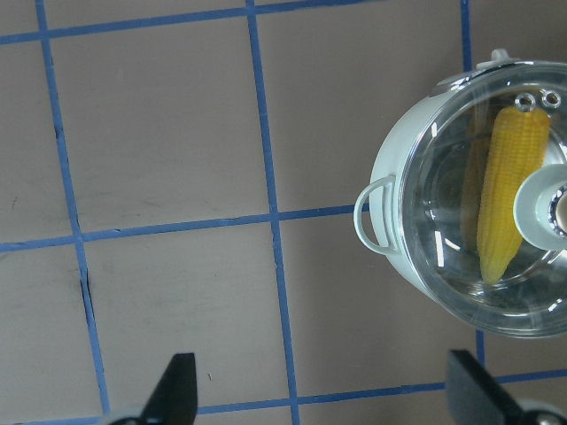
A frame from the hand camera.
In the photo, the pot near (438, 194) is found to the right of the gripper.
The Euclidean distance from the gripper fingertips to the corn near (520, 133) is 34 cm.
